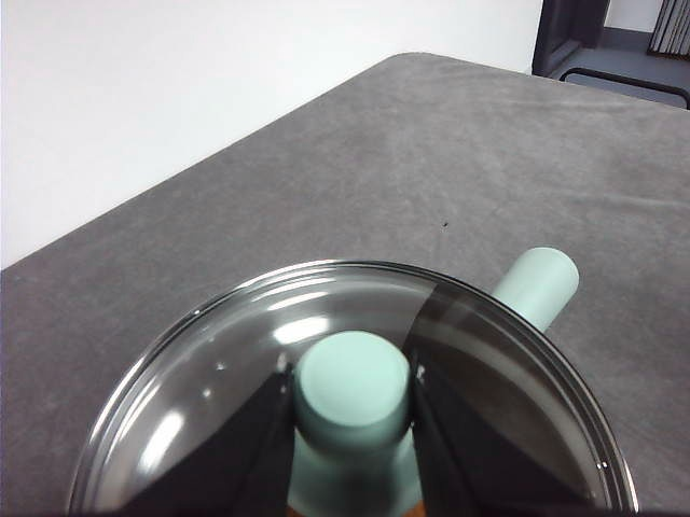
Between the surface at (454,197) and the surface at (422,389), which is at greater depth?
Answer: The surface at (454,197).
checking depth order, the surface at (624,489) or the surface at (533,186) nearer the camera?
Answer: The surface at (624,489).
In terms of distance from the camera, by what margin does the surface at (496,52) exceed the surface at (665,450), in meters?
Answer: 0.767 metres.
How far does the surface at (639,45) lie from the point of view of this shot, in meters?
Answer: 2.721 metres.
